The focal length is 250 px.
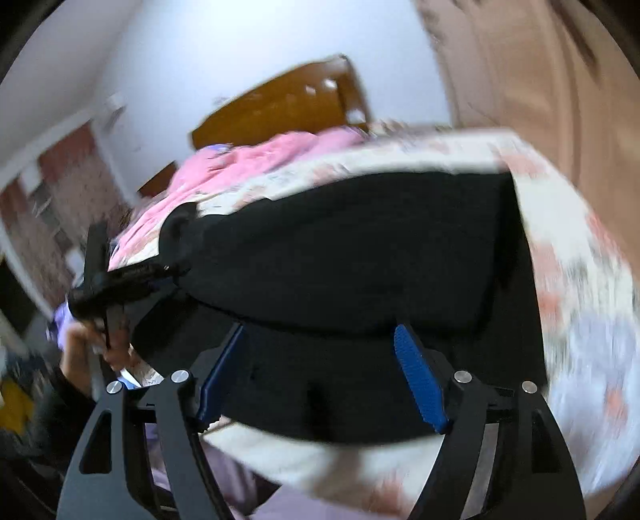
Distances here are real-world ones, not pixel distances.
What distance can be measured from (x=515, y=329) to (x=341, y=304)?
129mm

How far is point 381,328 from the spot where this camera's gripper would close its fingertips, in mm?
52

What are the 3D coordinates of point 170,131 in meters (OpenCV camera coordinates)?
(-1.810, -1.598, 2.216)

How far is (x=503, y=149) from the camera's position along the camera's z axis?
1.057 ft

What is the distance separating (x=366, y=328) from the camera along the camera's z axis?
6.58 inches

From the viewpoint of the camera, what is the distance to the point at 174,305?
0.998 feet

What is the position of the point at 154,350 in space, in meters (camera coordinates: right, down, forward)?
(-0.219, 0.112, 0.254)

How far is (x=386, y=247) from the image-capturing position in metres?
0.204

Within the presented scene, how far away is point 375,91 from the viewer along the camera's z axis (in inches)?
56.33

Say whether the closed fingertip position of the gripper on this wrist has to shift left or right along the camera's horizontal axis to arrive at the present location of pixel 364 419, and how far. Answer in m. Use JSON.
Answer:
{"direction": "right", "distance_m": 0.024}

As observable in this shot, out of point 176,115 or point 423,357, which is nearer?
point 423,357

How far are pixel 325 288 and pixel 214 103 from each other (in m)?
2.516

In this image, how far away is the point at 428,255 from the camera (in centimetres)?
17.9

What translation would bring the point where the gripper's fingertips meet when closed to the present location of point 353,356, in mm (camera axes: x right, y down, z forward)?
(20, 26, 30)

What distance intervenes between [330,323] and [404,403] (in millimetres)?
82

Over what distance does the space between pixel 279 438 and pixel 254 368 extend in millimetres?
60

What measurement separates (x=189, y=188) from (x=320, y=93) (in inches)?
44.15

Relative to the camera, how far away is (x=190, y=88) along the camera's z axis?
1.777 metres

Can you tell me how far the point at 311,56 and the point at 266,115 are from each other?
61.2 cm

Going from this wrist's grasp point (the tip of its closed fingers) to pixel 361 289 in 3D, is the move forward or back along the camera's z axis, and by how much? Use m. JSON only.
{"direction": "forward", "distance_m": 0.060}

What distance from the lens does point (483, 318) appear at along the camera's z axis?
0.130 meters

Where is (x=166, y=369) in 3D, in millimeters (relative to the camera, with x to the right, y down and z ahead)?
(-179, 120, 224)

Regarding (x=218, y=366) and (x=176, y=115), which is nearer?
(x=218, y=366)

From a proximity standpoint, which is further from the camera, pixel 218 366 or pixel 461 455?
pixel 218 366

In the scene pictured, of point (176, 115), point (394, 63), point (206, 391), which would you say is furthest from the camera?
point (176, 115)

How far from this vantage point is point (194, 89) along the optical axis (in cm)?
177.8

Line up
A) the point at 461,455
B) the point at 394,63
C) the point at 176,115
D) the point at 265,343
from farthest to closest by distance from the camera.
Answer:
1. the point at 176,115
2. the point at 394,63
3. the point at 265,343
4. the point at 461,455
